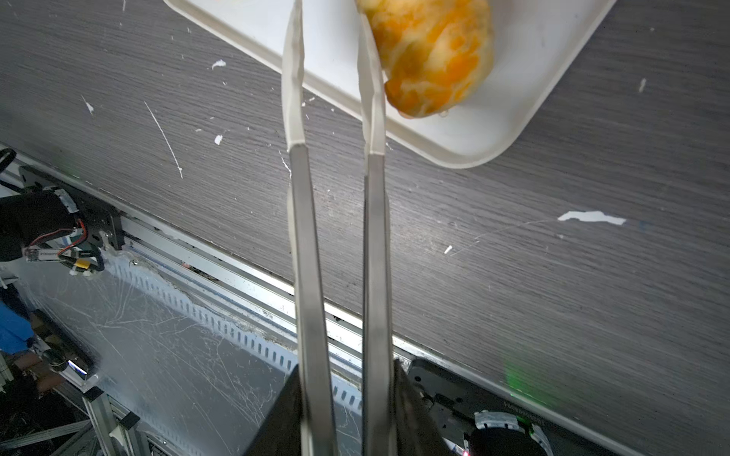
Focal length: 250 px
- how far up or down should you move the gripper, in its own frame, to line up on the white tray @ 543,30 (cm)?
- The gripper should go 11.7cm up.
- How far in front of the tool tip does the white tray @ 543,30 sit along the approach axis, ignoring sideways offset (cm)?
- 11.3cm more.
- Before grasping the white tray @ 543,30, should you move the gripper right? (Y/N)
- Y.
